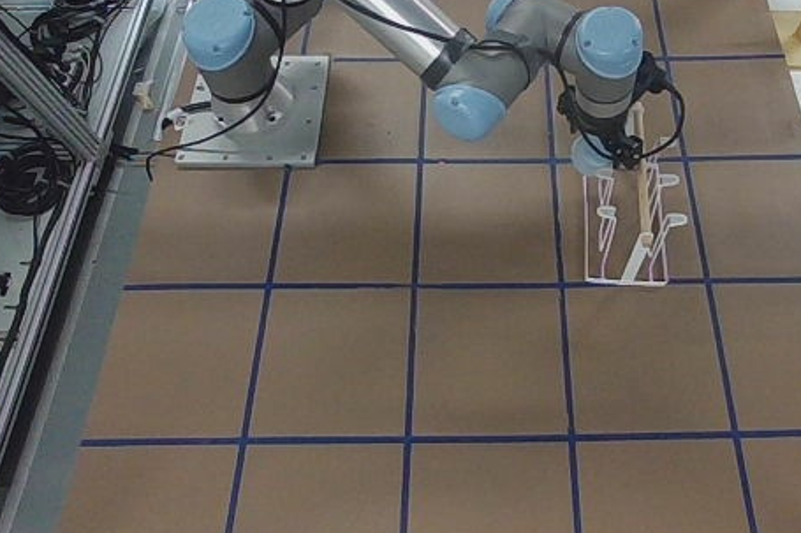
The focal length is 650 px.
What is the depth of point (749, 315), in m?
1.031
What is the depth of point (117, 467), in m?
0.930
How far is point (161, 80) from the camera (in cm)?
229.4
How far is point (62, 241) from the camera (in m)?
1.835
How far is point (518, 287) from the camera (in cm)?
105.9
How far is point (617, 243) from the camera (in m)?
1.090
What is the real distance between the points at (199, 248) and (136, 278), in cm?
10.6
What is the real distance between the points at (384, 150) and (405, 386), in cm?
43.0
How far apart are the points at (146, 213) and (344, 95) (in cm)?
40.7
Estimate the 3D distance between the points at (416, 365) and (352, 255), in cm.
21.6
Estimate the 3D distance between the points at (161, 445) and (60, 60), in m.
1.659
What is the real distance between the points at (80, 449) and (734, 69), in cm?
128.3
